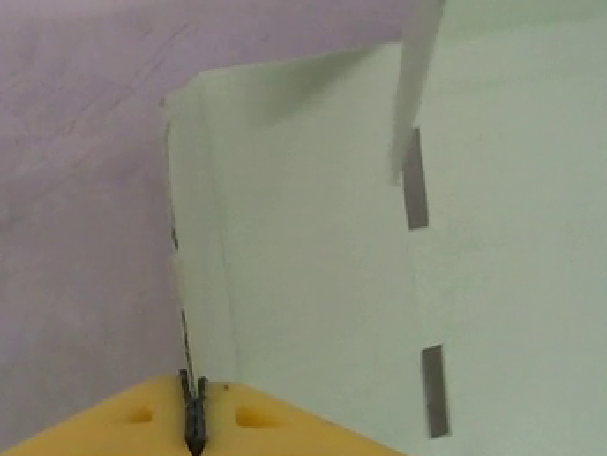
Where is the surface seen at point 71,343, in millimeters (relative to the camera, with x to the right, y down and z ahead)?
(-48, 24, 142)

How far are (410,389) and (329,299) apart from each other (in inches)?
1.08

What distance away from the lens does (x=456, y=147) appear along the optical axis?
0.491ft

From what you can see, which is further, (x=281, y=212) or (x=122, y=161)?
(x=122, y=161)

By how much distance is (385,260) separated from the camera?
14.3 centimetres

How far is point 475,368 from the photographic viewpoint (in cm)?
15.5

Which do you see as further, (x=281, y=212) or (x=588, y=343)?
(x=588, y=343)

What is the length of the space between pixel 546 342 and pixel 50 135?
118mm

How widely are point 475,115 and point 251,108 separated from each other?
51 mm

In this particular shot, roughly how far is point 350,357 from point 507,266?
41 millimetres

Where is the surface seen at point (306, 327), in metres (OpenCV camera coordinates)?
(0.000, 0.019, 0.137)

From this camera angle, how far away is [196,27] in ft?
0.548

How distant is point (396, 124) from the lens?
143 millimetres

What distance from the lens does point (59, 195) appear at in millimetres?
147

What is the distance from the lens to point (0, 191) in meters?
0.143

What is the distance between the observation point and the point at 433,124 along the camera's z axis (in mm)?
147
